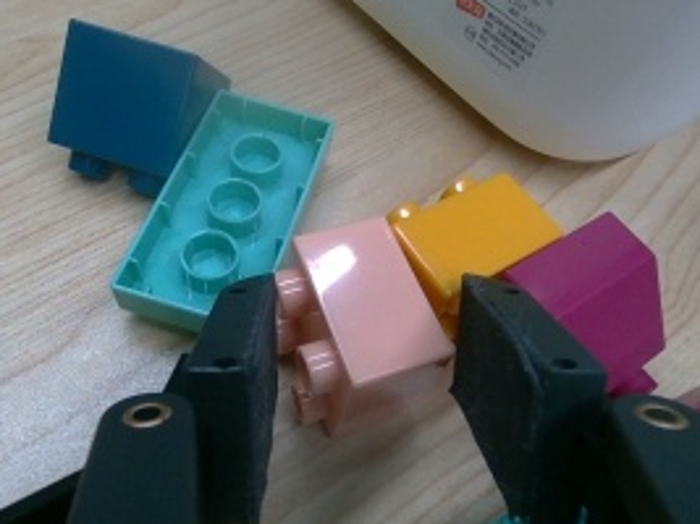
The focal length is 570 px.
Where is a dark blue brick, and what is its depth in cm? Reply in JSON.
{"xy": [121, 100], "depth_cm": 13.1}
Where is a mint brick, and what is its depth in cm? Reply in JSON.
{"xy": [229, 205], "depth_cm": 13.8}
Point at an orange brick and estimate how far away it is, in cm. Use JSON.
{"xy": [478, 234], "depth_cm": 11.2}
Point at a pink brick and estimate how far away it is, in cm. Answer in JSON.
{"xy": [373, 313], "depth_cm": 9.0}
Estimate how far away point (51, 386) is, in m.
0.12
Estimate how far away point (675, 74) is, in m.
0.13
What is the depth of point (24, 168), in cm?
14.6
